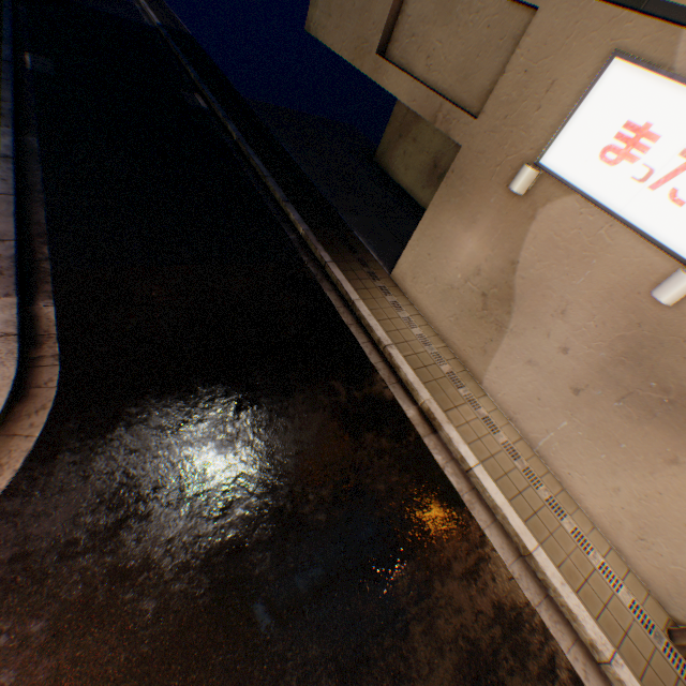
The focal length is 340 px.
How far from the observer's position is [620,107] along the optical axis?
15.2ft

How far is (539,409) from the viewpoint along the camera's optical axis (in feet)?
20.9

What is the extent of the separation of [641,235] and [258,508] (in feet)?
20.6

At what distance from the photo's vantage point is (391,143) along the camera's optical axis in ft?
46.5

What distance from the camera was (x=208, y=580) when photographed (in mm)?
3756

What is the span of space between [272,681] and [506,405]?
5.70 meters

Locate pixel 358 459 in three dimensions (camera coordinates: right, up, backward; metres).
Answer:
(0.24, -1.83, -5.38)

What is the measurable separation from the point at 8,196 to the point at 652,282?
1062cm

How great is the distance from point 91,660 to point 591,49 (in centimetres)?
942

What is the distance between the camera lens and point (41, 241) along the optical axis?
6023mm

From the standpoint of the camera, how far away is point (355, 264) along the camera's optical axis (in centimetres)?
884

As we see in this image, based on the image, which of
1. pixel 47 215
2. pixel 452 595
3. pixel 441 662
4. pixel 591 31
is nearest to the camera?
pixel 441 662

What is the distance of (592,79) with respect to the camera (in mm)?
5020

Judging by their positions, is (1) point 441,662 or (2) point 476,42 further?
(2) point 476,42

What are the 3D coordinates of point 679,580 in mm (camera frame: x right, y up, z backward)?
(4975, -3515, -5078)

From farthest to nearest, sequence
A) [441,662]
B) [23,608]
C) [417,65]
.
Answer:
1. [417,65]
2. [441,662]
3. [23,608]

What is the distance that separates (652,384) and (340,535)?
495 cm

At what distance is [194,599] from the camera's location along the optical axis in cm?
361

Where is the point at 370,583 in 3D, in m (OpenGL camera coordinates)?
(0.34, -3.01, -4.29)

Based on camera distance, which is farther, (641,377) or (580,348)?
(580,348)

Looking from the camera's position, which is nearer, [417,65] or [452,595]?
[452,595]

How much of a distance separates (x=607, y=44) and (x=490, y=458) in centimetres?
646

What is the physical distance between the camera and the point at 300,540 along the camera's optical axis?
433 cm
